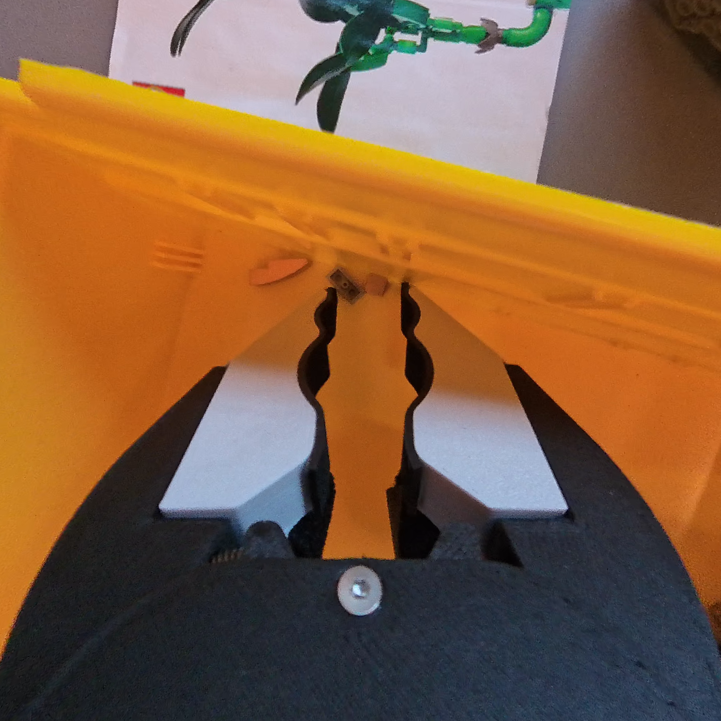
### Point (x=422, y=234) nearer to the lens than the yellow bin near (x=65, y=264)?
Yes.

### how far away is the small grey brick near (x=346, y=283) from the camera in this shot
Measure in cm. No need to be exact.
15

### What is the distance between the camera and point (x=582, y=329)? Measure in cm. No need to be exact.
14

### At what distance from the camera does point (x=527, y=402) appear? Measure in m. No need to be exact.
0.08

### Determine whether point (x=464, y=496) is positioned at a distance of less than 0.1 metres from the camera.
Yes.

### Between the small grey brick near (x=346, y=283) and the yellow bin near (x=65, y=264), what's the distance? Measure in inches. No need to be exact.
4

